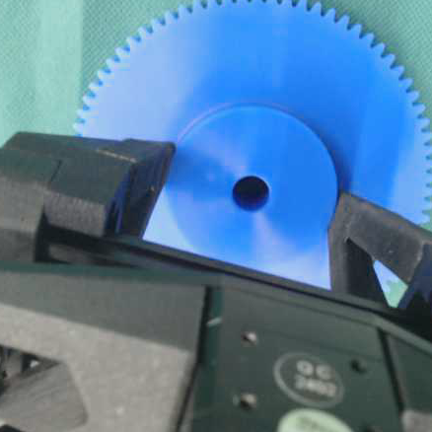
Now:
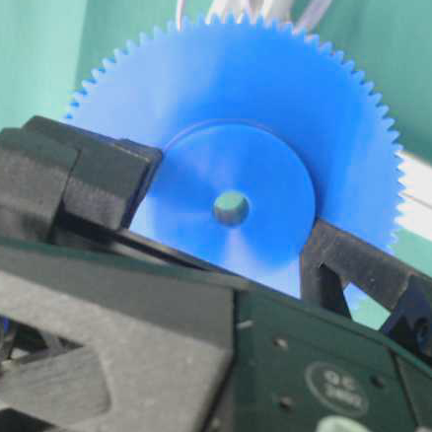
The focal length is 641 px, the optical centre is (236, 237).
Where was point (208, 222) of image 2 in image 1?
moved
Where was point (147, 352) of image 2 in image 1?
moved
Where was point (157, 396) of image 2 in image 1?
moved
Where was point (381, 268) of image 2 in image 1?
moved
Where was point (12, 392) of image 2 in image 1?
moved
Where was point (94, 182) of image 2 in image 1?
moved
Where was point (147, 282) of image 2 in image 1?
moved
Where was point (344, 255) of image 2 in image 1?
moved
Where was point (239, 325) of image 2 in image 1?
moved
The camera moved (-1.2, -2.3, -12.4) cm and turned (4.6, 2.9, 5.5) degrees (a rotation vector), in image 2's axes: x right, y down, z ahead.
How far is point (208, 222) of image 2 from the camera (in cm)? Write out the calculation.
Match in image 1: it moved, so can't triangulate
Estimated depth ≈ 17.4 cm
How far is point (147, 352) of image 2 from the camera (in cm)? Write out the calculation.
Match in image 1: it moved, so can't triangulate
Estimated depth ≈ 9.0 cm
